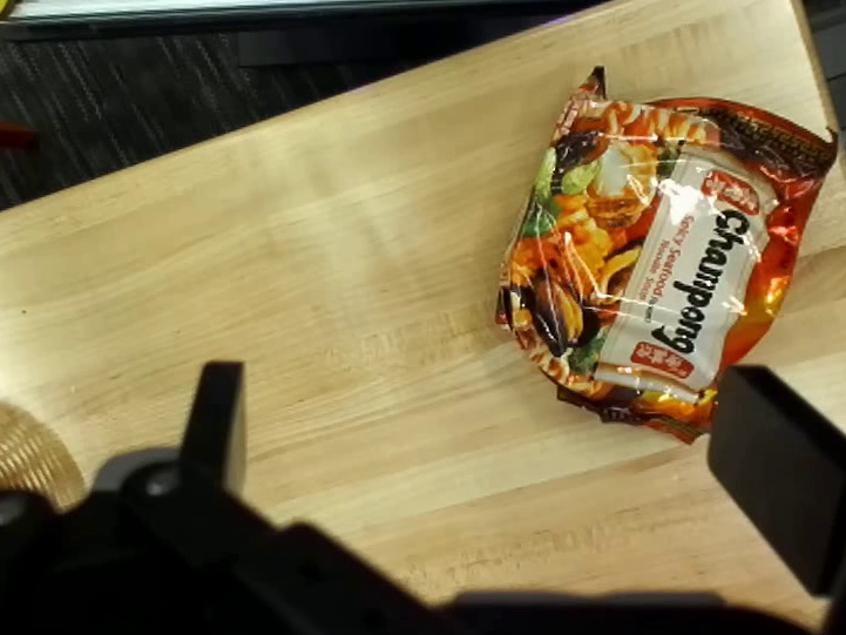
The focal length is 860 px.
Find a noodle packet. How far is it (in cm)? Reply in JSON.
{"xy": [676, 187], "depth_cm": 41.2}
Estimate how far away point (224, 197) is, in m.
0.482
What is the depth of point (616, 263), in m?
0.416
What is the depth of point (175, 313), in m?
0.492
